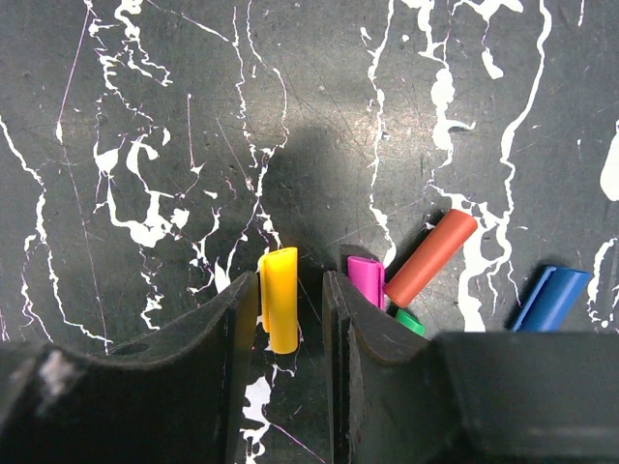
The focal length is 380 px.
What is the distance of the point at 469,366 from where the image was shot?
0.033 metres

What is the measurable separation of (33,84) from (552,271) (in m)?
0.208

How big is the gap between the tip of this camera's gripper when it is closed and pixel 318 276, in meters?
0.012

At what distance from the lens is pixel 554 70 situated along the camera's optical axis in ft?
0.454

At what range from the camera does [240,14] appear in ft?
0.435

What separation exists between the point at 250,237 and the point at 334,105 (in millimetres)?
59

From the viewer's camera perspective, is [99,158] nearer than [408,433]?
No

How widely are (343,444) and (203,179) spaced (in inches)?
4.06

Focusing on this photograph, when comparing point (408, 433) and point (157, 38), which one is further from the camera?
point (157, 38)

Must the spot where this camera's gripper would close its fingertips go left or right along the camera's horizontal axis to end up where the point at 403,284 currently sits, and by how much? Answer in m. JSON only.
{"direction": "right", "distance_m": 0.043}

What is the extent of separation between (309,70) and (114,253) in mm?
102

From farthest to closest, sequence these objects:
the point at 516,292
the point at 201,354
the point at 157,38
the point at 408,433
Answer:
the point at 516,292
the point at 157,38
the point at 201,354
the point at 408,433

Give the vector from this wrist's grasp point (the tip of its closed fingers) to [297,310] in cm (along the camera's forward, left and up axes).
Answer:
(0.6, -0.3, -1.4)

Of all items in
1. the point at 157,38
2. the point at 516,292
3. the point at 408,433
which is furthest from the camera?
the point at 516,292

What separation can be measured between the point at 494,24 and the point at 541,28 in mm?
17

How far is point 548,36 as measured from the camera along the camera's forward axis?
136 mm

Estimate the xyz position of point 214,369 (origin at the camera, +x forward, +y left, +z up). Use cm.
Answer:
(6.7, 1.7, -2.4)

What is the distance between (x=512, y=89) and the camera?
13.9cm

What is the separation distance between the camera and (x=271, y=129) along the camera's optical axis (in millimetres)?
141

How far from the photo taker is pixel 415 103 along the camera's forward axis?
140mm

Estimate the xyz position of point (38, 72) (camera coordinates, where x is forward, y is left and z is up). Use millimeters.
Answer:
(135, 98, 59)

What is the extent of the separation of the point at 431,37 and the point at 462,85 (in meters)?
0.021

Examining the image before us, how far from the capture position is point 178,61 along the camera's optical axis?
13.5 cm

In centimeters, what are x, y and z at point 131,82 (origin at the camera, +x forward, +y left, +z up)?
(13.6, 6.5, 5.5)

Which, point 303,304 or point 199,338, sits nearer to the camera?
point 199,338

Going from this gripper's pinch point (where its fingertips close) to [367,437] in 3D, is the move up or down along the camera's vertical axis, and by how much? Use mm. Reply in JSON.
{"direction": "down", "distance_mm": 16}

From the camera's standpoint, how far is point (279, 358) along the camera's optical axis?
0.160m
